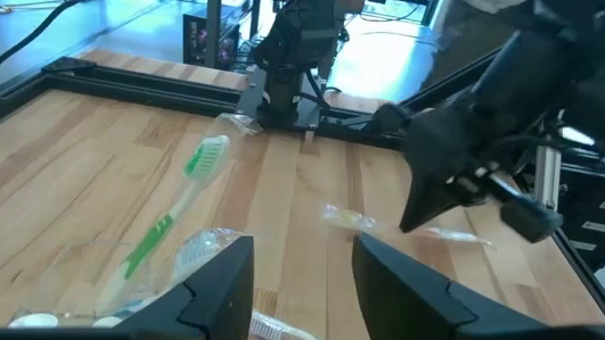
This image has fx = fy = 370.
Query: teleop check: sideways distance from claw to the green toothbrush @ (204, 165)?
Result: 0.048 metres left
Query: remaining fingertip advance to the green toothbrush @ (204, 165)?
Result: roughly 0.093 metres
